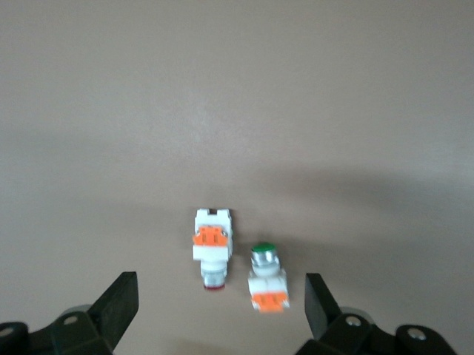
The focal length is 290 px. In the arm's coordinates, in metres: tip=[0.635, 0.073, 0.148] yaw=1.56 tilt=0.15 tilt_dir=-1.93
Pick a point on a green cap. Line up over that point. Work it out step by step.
Green cap: at (264, 247)
Where the gripper would land: (249, 232)
Gap right in the image: about 0.016 m
Gap up in the image: about -0.013 m
Image right, in the arm's axes = (cos(yaw), sin(yaw)) = (cos(1.56), sin(1.56)) = (0.011, 1.000)
Image up, in the arm's axes = (-sin(yaw), cos(yaw)) = (-1.000, 0.011)
Move = gap right * image right + gap up * image up = 0.016 * (0.011, 1.000) + (-0.013) * (-1.000, 0.011) = (0.013, 0.016) m
Goal = tip + move = (0.635, 0.073) + (0.013, 0.016) = (0.648, 0.089) m
Distance to move = sqrt(0.013^2 + 0.016^2) = 0.021 m
Already lined up (within 0.02 m)? 0.021 >= 0.02, so no
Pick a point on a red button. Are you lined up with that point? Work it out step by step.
Red button: at (212, 248)
Where the gripper would land: (249, 232)
Gap right in the image: about -0.035 m
Gap up in the image: about -0.010 m
Image right, in the arm's axes = (cos(yaw), sin(yaw)) = (cos(1.56), sin(1.56)) = (0.011, 1.000)
Image up, in the arm's axes = (-sin(yaw), cos(yaw)) = (-1.000, 0.011)
Move = gap right * image right + gap up * image up = -0.035 * (0.011, 1.000) + (-0.010) * (-1.000, 0.011) = (0.010, -0.035) m
Goal = tip + move = (0.635, 0.073) + (0.010, -0.035) = (0.645, 0.038) m
Distance to move = sqrt(0.010^2 + (-0.035)^2) = 0.036 m
Lined up (within 0.02 m)? 0.036 >= 0.02, so no
